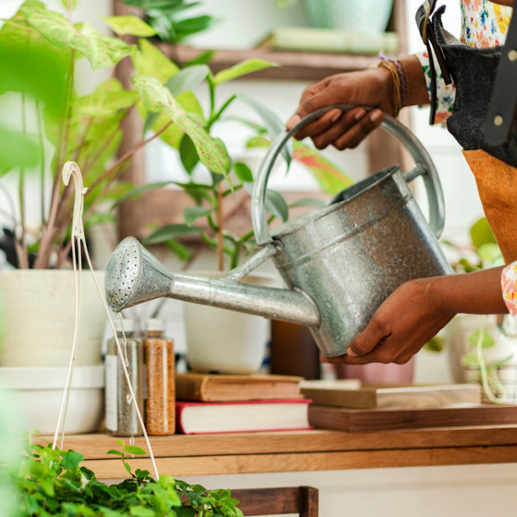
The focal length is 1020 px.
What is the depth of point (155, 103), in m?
1.340
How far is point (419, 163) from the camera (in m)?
1.442
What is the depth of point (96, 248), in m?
1.976
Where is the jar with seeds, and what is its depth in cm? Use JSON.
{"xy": [119, 382], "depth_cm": 140.9}
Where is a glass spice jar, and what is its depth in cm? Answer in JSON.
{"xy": [158, 380], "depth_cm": 141.3}
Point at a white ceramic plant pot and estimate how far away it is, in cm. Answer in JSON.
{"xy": [226, 335], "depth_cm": 156.9}
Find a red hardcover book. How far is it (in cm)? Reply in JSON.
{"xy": [241, 416], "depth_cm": 146.9}
